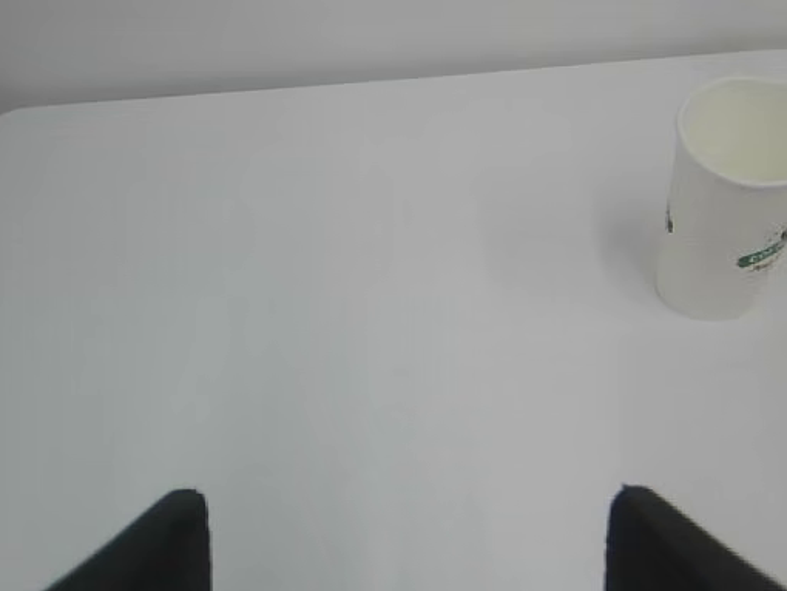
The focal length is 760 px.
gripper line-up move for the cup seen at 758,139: 0.20 metres right; 0.03 metres up
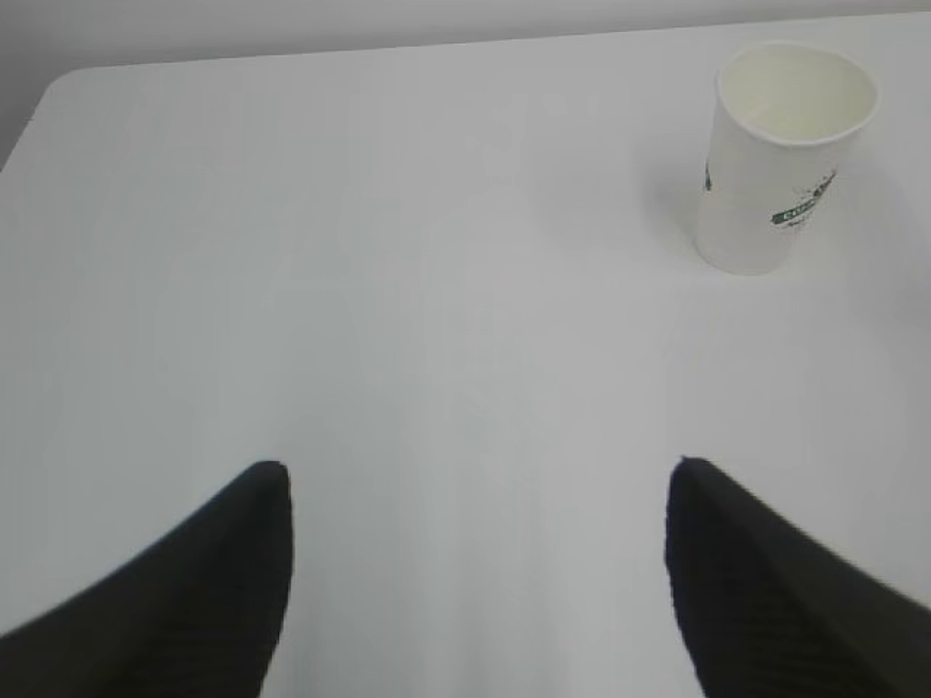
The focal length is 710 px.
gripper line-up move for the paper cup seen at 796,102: 0.19 metres right; 0.05 metres up
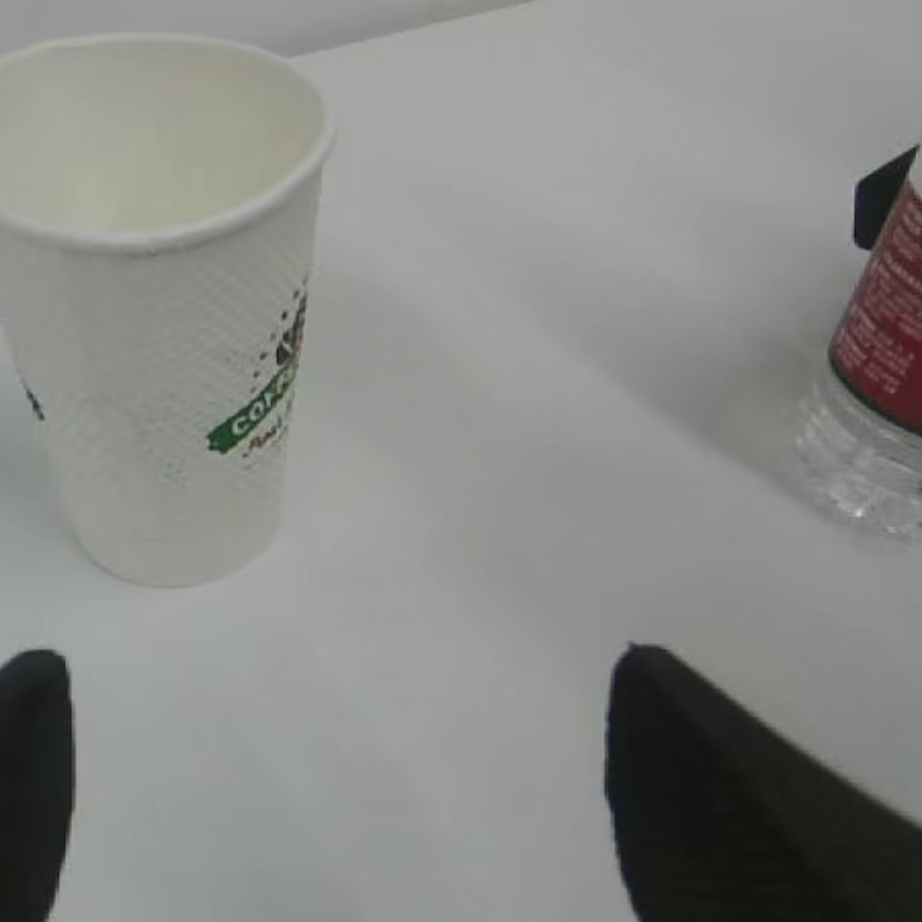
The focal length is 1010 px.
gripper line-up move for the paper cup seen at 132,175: 0.05 metres left; 0.05 metres up
